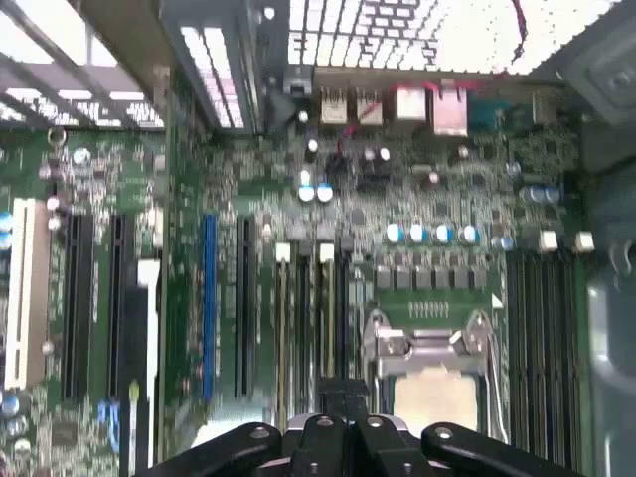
Camera-to-point <139, 139> range?
[a] 0.13 m
[b] 0.20 m

b

Tell me how far into the scene point <222, 220> sits, measured from the camera.
[a] 0.20 m
[b] 0.11 m

a

Checking: how far is point <65, 316> from my camera right now?
[a] 1.86 m
[b] 0.19 m
[c] 0.87 m
[d] 0.40 m

b

How far does point <382, 163> lie from the point of view of this shot?
[a] 0.35 m
[b] 0.20 m
[c] 0.61 m
[d] 0.12 m

b

how about point <551, 330>, is it farther than 0.52 m from the camera
[a] No
[b] Yes

a

What distance is point <88, 145> from the camera at?
[a] 0.11 m
[b] 0.20 m

b

